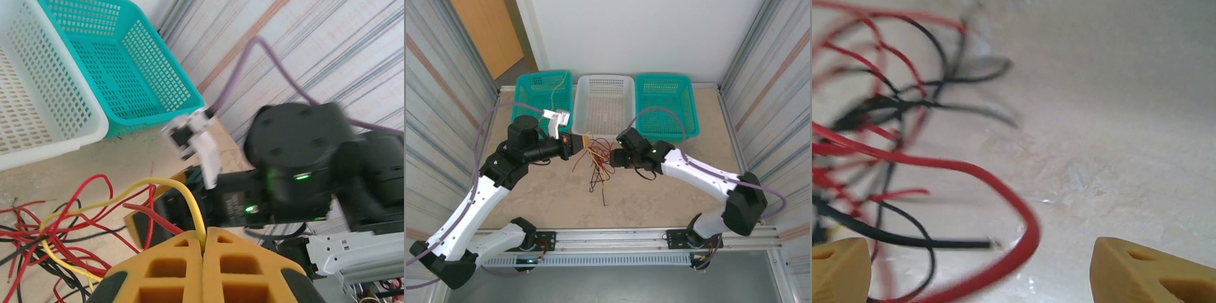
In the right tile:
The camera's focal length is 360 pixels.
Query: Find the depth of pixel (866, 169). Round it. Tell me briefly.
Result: Close to 26 cm.
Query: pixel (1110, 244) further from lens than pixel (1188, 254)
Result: no
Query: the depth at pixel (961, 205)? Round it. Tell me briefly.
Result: 25 cm or so.
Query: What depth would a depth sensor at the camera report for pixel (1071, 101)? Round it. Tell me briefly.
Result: Depth: 23 cm.
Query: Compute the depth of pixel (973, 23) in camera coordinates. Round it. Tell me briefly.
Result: It's roughly 24 cm from the lens.
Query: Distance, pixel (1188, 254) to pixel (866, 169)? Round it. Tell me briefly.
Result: Estimated: 22 cm.
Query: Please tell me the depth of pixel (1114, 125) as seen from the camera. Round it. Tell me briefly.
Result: Estimated at 22 cm.
